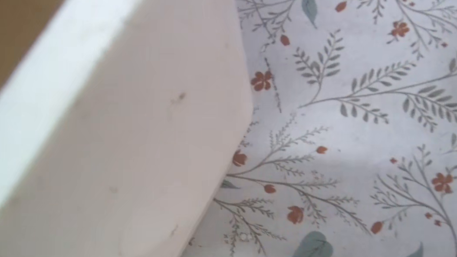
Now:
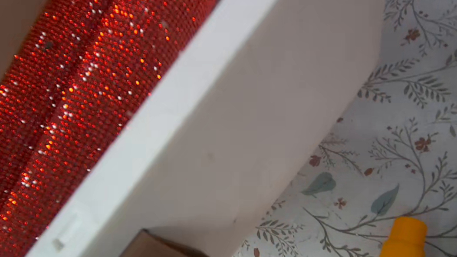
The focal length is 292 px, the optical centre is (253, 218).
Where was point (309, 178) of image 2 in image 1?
[291, 243]
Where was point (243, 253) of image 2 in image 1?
out of view
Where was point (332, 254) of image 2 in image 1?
out of view
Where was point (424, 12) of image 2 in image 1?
out of view
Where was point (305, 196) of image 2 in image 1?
out of view
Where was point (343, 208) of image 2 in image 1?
out of view
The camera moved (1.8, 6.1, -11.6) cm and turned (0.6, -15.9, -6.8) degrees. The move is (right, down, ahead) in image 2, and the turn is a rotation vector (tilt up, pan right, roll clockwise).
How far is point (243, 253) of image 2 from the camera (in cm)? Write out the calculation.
Same point in image 1: out of view, so can't triangulate
Depth ≈ 30.0 cm
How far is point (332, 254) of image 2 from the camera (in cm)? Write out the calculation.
Same point in image 1: out of view, so can't triangulate
Depth ≈ 26.9 cm
